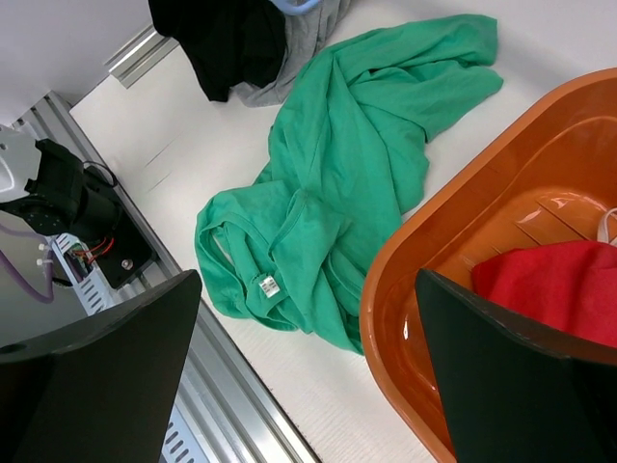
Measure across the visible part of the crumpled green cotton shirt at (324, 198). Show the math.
Actual size ≈ 41.0 cm
Edge pixels: (260, 322), (416, 22)
Size in pixels = √((416 − 260)² + (322 − 22)²) = 338 px
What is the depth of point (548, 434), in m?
0.069
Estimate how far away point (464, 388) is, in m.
0.105
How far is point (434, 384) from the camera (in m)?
0.340
